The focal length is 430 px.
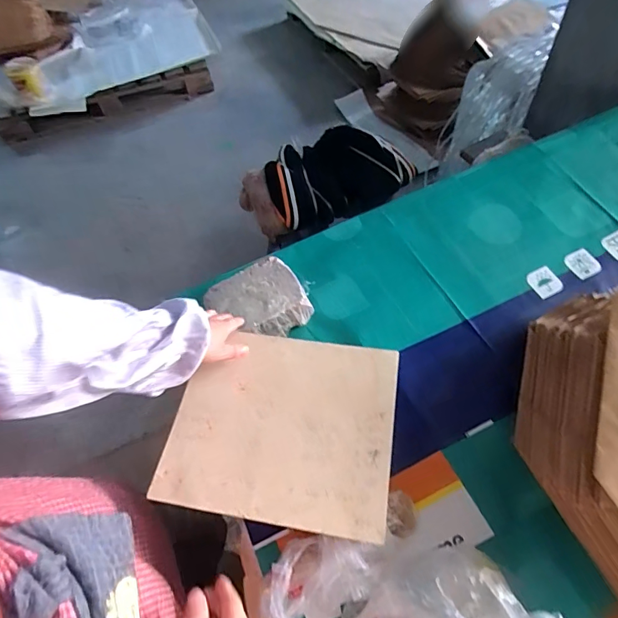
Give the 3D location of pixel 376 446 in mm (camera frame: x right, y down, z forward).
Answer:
(83, 170, 526)

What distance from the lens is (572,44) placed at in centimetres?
108.4

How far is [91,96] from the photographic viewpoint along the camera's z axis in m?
2.422

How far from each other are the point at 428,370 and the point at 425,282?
0.570ft

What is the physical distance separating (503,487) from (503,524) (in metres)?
0.045

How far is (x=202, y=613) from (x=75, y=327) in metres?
0.286

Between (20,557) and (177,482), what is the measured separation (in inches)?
8.52

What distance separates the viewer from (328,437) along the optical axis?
1.760 ft

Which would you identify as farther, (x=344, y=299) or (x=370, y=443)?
(x=344, y=299)

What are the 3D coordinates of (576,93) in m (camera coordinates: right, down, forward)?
(0.689, -0.555, 1.095)

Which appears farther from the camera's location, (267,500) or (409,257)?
(409,257)

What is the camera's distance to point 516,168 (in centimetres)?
83.7

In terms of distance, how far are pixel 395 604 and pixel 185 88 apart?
267.7 centimetres

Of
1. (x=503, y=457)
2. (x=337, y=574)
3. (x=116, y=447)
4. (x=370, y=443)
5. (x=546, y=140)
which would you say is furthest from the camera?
(x=116, y=447)

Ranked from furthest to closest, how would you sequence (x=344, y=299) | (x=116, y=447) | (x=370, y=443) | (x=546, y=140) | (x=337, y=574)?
(x=116, y=447), (x=546, y=140), (x=344, y=299), (x=370, y=443), (x=337, y=574)

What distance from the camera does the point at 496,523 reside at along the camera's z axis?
537 mm

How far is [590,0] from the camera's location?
3.276 feet

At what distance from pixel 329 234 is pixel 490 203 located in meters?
0.308

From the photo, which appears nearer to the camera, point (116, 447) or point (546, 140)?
point (546, 140)

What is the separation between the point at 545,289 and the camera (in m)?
0.729

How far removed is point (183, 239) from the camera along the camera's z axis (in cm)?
191.3

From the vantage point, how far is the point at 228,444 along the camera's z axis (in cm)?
54.2

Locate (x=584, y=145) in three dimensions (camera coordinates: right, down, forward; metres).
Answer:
(0.555, -0.329, 0.858)
